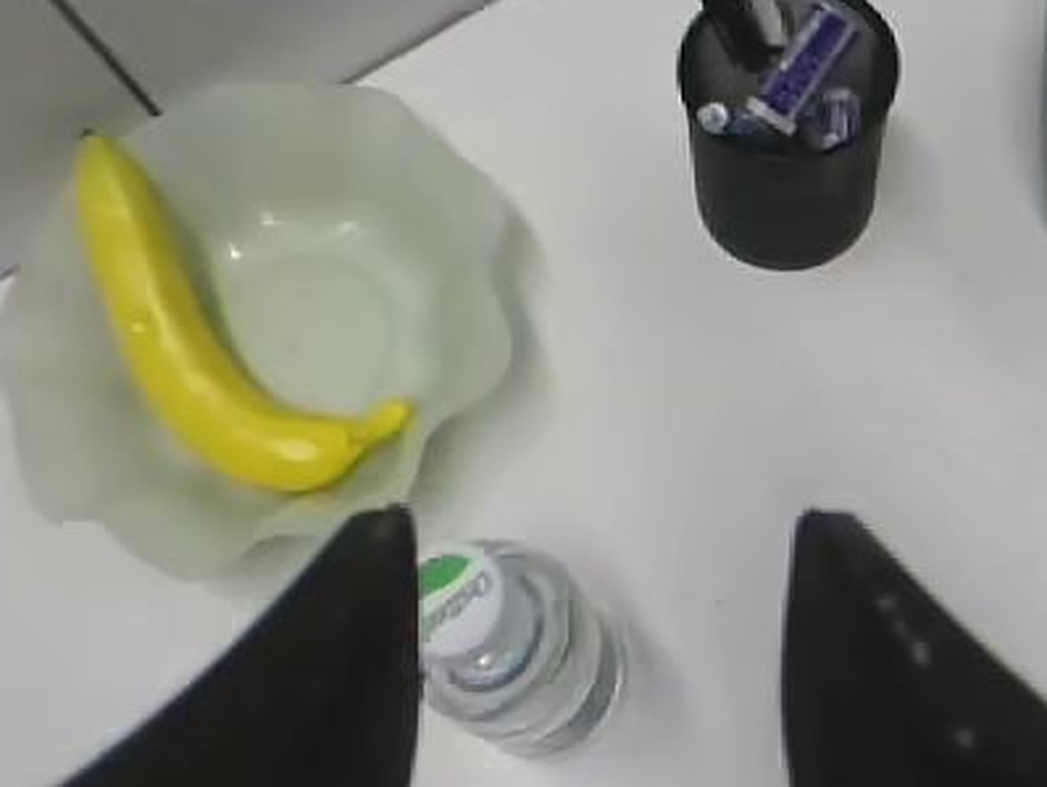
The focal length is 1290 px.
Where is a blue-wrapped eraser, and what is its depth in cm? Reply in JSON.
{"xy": [822, 40], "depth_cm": 50.7}
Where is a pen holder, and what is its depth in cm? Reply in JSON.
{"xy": [782, 206], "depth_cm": 50.8}
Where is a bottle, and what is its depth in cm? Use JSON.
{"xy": [524, 667], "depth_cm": 38.0}
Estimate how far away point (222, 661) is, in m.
0.089
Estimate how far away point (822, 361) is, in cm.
54.7
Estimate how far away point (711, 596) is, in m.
0.512
